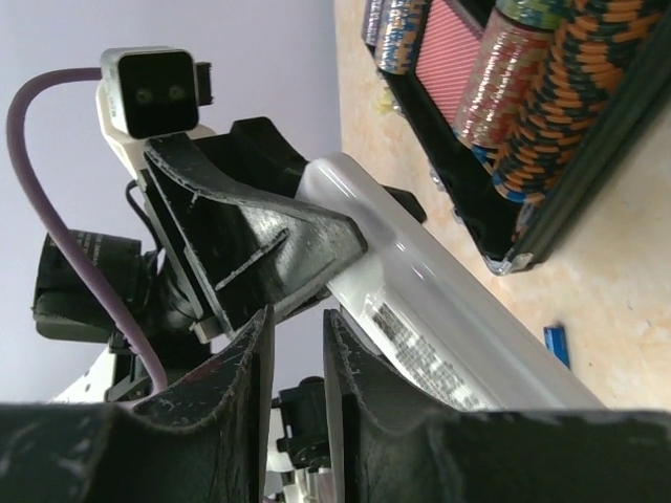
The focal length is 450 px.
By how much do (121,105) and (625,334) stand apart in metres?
0.275

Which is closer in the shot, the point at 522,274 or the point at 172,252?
the point at 172,252

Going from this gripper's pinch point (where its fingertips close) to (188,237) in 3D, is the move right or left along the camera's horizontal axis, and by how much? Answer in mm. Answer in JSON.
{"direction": "left", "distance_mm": 53}

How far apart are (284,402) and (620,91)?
40.8cm

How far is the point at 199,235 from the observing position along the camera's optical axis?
0.652 feet

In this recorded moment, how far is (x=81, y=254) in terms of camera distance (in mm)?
230

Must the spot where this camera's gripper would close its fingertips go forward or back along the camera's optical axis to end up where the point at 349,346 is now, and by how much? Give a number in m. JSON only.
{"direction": "back", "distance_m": 0.040}

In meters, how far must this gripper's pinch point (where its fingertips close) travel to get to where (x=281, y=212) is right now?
0.040

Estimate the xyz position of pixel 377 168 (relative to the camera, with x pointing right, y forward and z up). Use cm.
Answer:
(5.0, 55.6, 10.1)

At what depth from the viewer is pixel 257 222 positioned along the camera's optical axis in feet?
0.591

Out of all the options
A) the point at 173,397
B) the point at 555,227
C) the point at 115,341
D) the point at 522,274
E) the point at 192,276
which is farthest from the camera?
the point at 522,274

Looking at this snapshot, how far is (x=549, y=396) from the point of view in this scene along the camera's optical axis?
128 mm

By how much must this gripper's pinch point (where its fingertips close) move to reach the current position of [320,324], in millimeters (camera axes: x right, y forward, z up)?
(-17, 666, -109)

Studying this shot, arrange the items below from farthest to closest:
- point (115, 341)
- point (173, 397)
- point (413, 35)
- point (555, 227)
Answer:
point (413, 35)
point (115, 341)
point (555, 227)
point (173, 397)

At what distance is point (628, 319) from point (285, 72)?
60.5 cm

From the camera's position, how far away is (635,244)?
221mm

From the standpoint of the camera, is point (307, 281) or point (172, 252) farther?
point (172, 252)

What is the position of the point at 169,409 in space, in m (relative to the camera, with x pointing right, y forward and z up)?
(-0.026, 0.070, -0.025)

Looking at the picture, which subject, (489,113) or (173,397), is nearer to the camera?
(173,397)

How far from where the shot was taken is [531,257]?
0.256 m

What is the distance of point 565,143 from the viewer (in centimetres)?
21.2

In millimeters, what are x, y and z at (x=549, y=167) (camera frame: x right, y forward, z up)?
(103, 225, 41)

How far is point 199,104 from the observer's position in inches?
9.81

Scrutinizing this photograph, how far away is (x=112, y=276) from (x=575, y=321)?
265 millimetres

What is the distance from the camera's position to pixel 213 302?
19.5cm

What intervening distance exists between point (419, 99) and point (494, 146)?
0.116 meters

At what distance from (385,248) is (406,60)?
10.66 inches
